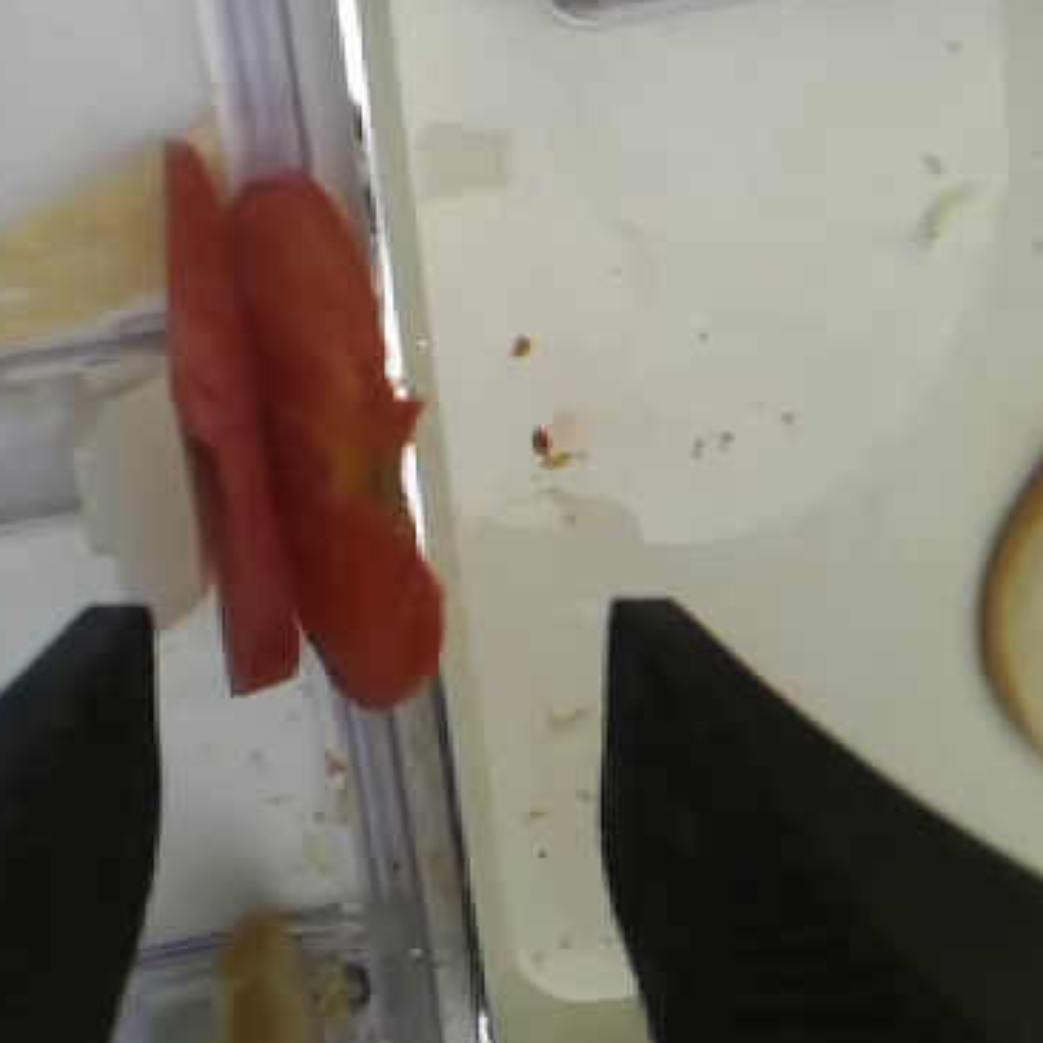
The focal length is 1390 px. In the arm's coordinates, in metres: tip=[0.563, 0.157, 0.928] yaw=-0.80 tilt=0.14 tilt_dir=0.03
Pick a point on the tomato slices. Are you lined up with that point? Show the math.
Tomato slices: pixel (300, 443)
Spot straight below the gripper: (312, 393)
Offset right in the picture ≈ -0.001 m
Offset up in the picture ≈ -0.010 m
Picture right, in the arm's axes = (cos(yaw), sin(yaw)) = (cos(-0.80), sin(-0.80)) = (0.697, -0.717)
Picture up, in the arm's axes = (-sin(yaw), cos(yaw)) = (0.717, 0.697)
Move = offset right × picture right + offset up × picture up = -0.001 × (0.697, -0.717) + (-0.010) × (0.717, 0.697) = (-0.008, -0.006) m
Goal = tip + move = (0.563, 0.157) + (-0.008, -0.006) = (0.555, 0.151) m
Length of the move = √((-0.008)² + (-0.006)²) = 0.010 m
Lined up (within 0.02 m)? 0.010 < 0.02, so yes
